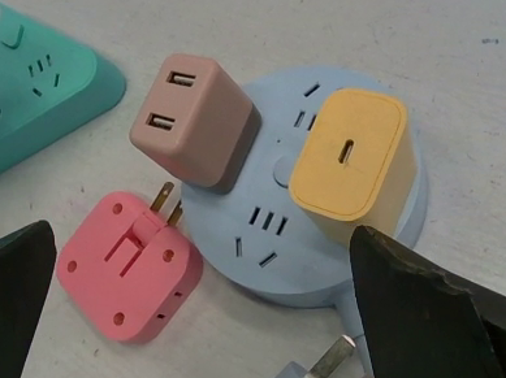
Query: Someone wants to drag the power strip to the socket hub. Do they drag it right or left in the picture? Return JSON.
Result: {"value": "right"}
Query: Does the socket hub appear to the left or to the right of the pink adapter in the frame? Return JSON.
Result: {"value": "right"}
Query: Moving the socket hub toward the power strip: up or down, as seen in the picture? Return JSON.
Result: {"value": "up"}
Query: which direction in depth does the power strip travel to get to the socket hub: farther from the camera or closer to it? Return JSON.
Result: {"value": "closer"}
Query: Looking at the frame, which way is the power strip from the pink adapter, up or down? Return JSON.
Result: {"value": "up"}
